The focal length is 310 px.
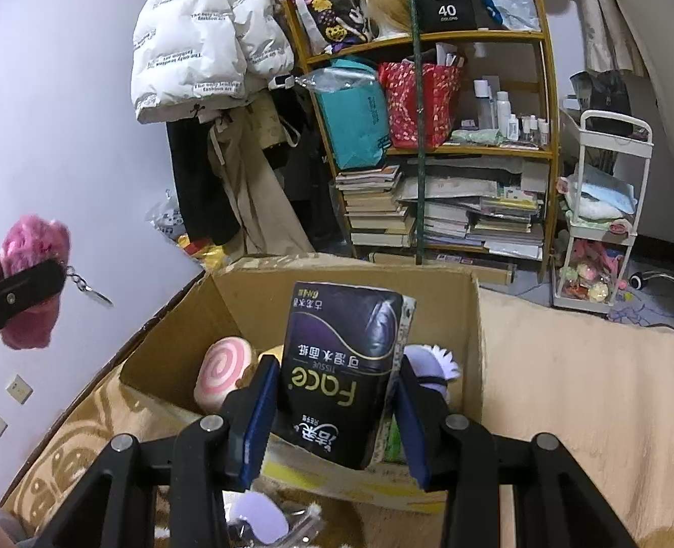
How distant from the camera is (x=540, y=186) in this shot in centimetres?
75.5

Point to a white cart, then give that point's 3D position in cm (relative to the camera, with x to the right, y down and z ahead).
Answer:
(599,231), at (62.7, -10.7, 54.3)

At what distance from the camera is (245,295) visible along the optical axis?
0.959 feet

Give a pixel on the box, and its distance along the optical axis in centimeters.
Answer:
(255, 296), 28.8 centimeters

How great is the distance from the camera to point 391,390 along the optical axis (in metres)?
0.098

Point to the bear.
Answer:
[32,251]

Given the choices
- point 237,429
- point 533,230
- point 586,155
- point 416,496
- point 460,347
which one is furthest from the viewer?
point 533,230

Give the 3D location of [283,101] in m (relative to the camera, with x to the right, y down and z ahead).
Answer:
(-0.182, -0.597, 0.950)

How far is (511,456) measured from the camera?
6.4 cm

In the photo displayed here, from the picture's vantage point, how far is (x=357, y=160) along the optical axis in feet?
2.884

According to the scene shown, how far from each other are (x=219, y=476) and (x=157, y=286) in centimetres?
126.5

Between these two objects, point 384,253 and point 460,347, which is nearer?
point 460,347

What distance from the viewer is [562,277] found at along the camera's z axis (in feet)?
2.325

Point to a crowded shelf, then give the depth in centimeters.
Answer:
[437,151], 78.6 centimeters

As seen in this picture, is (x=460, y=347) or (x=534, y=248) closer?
(x=460, y=347)

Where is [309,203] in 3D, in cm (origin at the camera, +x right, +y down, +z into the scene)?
(-10.1, -26.2, 113.2)

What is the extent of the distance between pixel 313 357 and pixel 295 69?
36.56 inches

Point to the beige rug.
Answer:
(589,404)

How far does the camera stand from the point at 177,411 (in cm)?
15.6

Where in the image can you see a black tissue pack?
(340, 367)

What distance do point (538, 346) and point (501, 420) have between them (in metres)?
0.095

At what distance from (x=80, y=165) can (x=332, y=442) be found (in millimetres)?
1203

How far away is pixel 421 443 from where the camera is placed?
0.233ft
